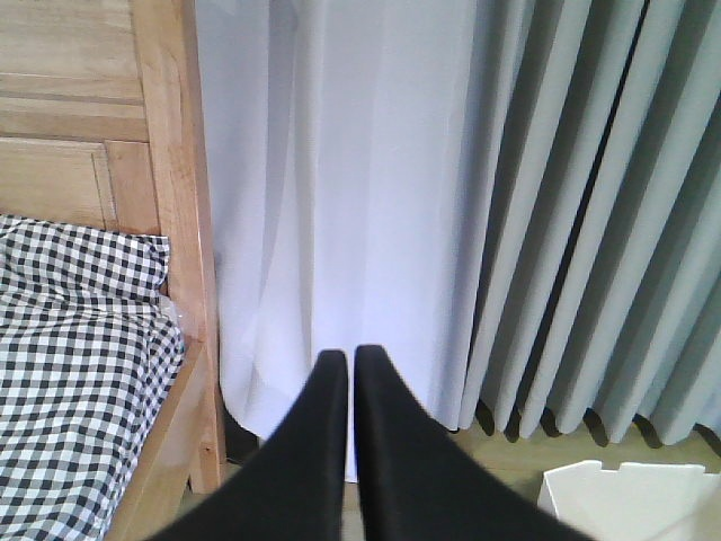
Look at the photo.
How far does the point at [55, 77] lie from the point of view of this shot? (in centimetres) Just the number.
74.9
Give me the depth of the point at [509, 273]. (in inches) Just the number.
43.1
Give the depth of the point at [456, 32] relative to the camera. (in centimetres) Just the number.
81.1
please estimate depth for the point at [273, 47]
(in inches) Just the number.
34.0
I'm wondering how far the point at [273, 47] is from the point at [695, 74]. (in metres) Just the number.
0.675
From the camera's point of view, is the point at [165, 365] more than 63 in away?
no
